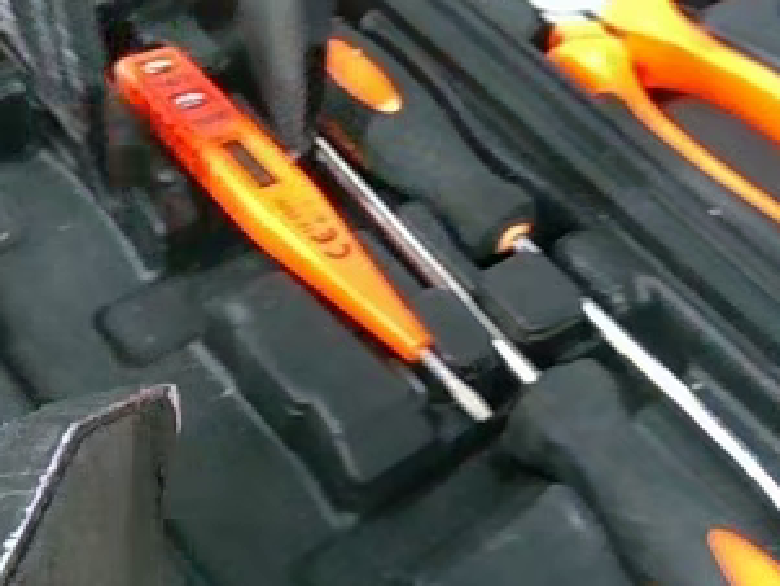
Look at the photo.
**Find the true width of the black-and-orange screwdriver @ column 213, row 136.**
It's about 1.6 cm across.

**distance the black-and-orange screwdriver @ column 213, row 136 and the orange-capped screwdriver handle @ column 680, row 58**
About 12.0 cm, straight-line.

